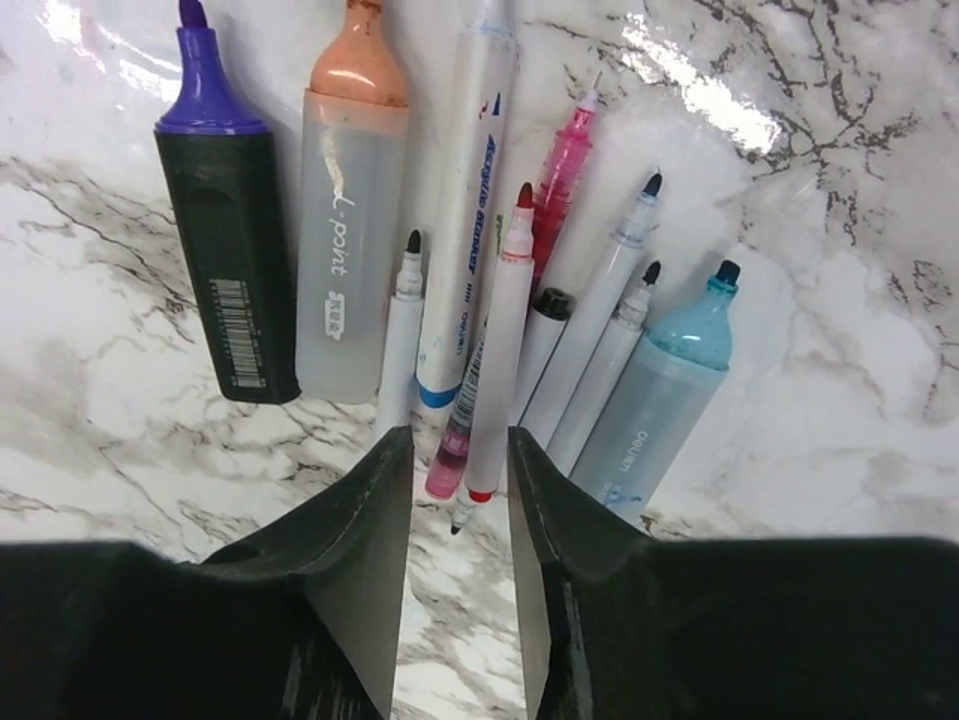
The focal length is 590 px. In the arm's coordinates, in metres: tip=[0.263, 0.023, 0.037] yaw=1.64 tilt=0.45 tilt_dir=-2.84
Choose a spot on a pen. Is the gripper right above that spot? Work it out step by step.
Pen: at (397, 381)
Where the gripper would land: (465, 418)
Error right in the image ≈ -0.019 m
Error up in the image ≈ 0.007 m
Image right, in the arm's axes = (cos(yaw), sin(yaw)) = (cos(1.64), sin(1.64)) = (-0.069, 0.998)
Image up, in the arm's axes = (-sin(yaw), cos(yaw)) = (-0.998, -0.069)
Move = error right · image right + error up · image up = -0.019 · (-0.069, 0.998) + 0.007 · (-0.998, -0.069) = (-0.006, -0.019) m
Target = tip + move = (0.263, 0.023) + (-0.006, -0.019) = (0.257, 0.004) m
Length of the move = √((-0.006)² + (-0.019)²) = 0.01992 m
Lined up (within 0.02 m)? 0.01992 < 0.02, so yes
